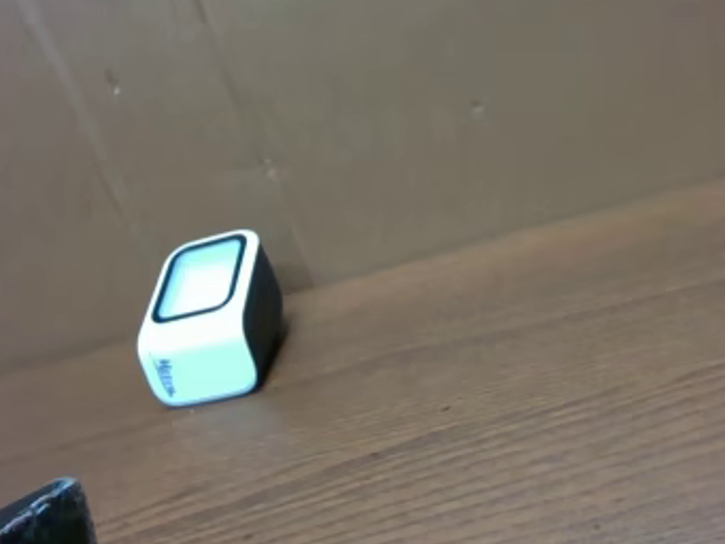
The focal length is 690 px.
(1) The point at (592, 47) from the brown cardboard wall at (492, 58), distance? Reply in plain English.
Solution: ~8.1 cm
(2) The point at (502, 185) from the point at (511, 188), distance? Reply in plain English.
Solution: ~0.8 cm
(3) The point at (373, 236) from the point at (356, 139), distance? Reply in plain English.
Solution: ~9.3 cm
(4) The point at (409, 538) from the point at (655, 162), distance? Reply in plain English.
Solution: ~40.0 cm
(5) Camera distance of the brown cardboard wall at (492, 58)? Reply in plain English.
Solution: Looks like 55.9 cm.
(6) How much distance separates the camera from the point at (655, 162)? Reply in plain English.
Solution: The camera is 57.7 cm from the point at (655, 162).
